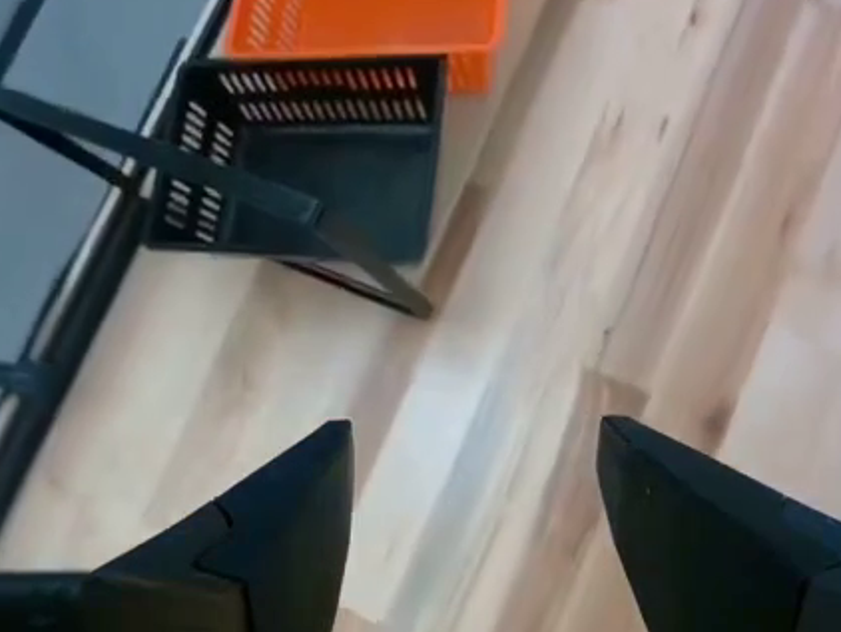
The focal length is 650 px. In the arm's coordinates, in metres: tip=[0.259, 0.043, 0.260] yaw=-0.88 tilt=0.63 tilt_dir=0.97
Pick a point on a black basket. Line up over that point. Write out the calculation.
Black basket: pixel (325, 126)
Spot straight below the gripper: (531, 487)
Error right in the picture ≈ -0.112 m
Error up in the picture ≈ 0.215 m
Picture right, in the arm's axes = (cos(yaw), sin(yaw)) = (cos(-0.88), sin(-0.88)) = (0.637, -0.771)
Picture up, in the arm's axes = (-sin(yaw), cos(yaw)) = (0.771, 0.637)
Move = error right · picture right + error up · picture up = -0.112 · (0.637, -0.771) + 0.215 · (0.771, 0.637) = (0.094, 0.223) m
Target = tip + move = (0.259, 0.043) + (0.094, 0.223) = (0.353, 0.266) m
Distance to move = √(0.094² + 0.223²) = 0.242 m
Already lined up (within 0.02 m)? 0.242 ≥ 0.02, so no
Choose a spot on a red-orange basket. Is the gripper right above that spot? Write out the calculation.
Red-orange basket: pixel (309, 12)
Spot straight below the gripper: (531, 487)
Error right in the picture ≈ -0.124 m
Error up in the picture ≈ 0.297 m
Picture right, in the arm's axes = (cos(yaw), sin(yaw)) = (cos(-0.88), sin(-0.88)) = (0.637, -0.771)
Picture up, in the arm's axes = (-sin(yaw), cos(yaw)) = (0.771, 0.637)
Move = error right · picture right + error up · picture up = -0.124 · (0.637, -0.771) + 0.297 · (0.771, 0.637) = (0.150, 0.285) m
Target = tip + move = (0.259, 0.043) + (0.150, 0.285) = (0.409, 0.328) m
Distance to move = √(0.150² + 0.285²) = 0.322 m
Lined up (within 0.02 m)? 0.322 ≥ 0.02, so no
